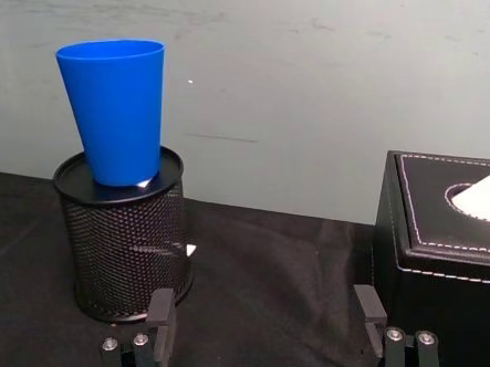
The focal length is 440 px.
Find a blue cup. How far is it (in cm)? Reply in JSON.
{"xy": [113, 77], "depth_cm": 23.3}
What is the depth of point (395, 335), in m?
0.14
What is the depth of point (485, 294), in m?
0.21
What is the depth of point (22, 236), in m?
0.38
